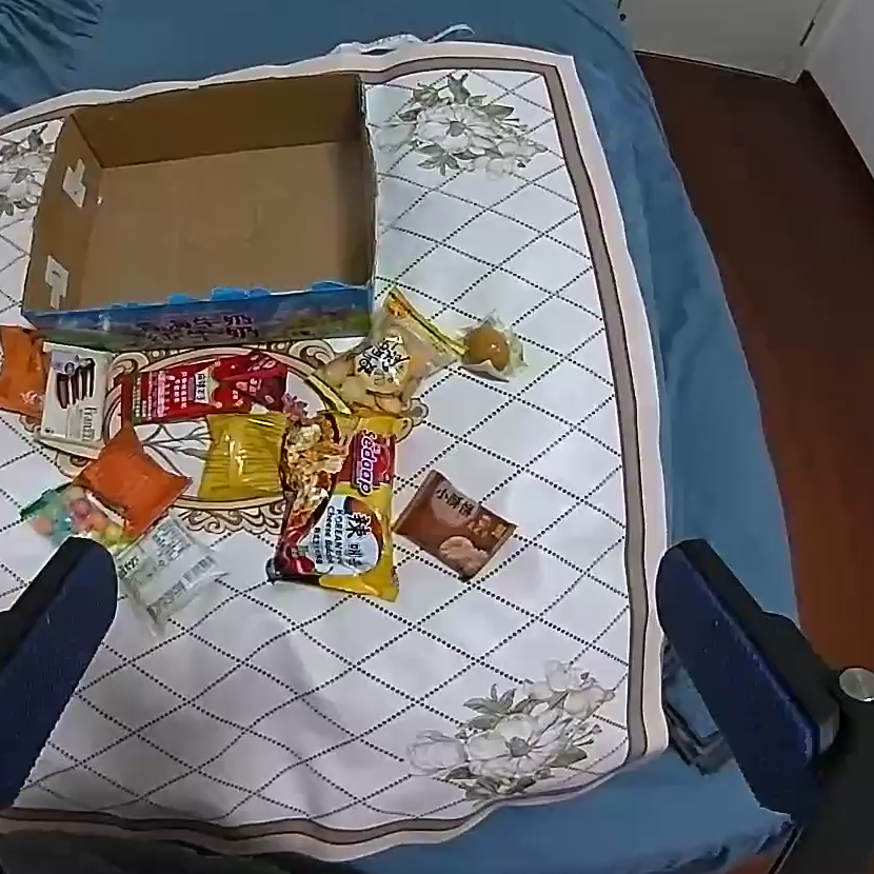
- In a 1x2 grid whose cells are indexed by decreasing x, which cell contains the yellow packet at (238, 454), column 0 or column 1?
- Column 1
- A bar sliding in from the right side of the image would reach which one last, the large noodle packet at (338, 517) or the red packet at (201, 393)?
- The red packet
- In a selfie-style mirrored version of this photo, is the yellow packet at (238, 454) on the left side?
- No
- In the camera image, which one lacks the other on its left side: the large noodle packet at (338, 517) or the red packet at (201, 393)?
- The red packet
